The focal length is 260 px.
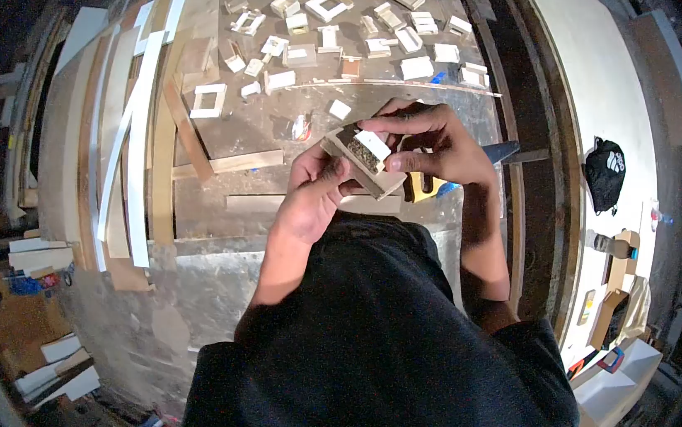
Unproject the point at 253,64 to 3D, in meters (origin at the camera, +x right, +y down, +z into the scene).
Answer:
(-0.248, -0.429, 0.617)

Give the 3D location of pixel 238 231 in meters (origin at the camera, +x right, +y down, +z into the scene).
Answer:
(-0.286, 0.051, 0.674)

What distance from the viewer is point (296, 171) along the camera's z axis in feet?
0.96

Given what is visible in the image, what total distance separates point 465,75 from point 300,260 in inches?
26.11

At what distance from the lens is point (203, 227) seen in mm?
673

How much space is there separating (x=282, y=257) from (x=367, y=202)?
0.37 meters

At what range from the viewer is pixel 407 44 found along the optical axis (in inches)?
23.66

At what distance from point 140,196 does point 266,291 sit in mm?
617

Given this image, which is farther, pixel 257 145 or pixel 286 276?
pixel 257 145

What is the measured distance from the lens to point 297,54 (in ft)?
1.98

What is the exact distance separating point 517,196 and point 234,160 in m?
1.33

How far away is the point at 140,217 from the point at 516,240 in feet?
5.54

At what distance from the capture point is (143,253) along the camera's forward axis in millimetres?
641

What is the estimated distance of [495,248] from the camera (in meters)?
0.29

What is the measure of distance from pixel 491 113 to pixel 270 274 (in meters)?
0.72

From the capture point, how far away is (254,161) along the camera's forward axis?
26.27 inches

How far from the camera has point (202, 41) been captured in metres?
0.61

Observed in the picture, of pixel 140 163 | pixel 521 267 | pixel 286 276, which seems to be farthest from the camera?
pixel 521 267

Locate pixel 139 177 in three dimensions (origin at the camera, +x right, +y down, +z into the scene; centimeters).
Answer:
(-61.8, -11.1, 60.6)

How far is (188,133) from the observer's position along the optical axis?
1.996 ft

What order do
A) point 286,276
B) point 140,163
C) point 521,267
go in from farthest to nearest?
point 521,267 > point 140,163 > point 286,276

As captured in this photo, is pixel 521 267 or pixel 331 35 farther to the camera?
pixel 521 267
